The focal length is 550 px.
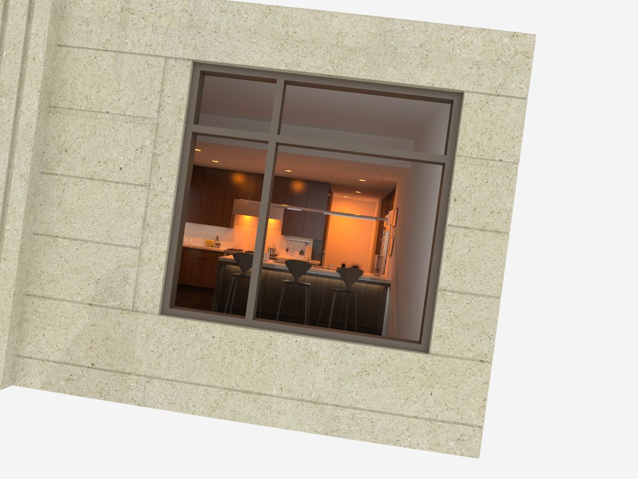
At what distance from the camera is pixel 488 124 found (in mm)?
4552

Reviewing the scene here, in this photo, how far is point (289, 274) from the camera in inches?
351

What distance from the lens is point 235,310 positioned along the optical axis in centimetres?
905

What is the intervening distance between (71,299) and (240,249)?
23.6ft

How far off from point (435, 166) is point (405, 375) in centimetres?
217

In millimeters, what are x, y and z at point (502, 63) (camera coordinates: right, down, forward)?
(1510, -1448, 4546)

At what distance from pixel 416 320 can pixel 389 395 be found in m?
1.12

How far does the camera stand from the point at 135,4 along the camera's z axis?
4.75m

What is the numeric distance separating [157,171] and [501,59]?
9.96 feet

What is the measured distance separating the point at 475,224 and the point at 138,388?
317 centimetres

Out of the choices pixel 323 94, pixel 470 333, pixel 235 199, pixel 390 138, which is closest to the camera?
pixel 470 333

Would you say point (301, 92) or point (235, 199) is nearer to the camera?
point (301, 92)

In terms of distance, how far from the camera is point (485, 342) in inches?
179

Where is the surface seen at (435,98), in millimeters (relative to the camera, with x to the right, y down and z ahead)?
(988, -1194, 4696)

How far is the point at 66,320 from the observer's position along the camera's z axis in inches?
188

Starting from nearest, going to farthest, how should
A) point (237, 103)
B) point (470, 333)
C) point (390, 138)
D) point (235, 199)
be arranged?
point (470, 333) → point (237, 103) → point (390, 138) → point (235, 199)

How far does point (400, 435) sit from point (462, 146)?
8.01ft

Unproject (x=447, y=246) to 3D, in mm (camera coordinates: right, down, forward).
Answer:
(1063, 54, 4566)

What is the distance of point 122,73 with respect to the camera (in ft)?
15.6

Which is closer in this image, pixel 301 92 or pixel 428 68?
pixel 428 68

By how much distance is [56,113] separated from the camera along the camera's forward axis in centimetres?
481

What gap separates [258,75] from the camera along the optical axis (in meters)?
4.74

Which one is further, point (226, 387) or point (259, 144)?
point (259, 144)
